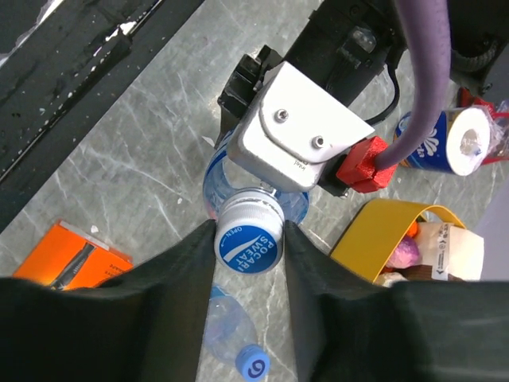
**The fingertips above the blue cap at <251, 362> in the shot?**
yes

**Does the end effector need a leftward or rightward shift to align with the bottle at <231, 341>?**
left

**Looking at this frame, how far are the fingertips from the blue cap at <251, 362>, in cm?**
about 22.3 cm

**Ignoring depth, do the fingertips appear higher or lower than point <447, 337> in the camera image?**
higher

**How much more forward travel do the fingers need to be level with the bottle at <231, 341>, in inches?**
about 0.3 in

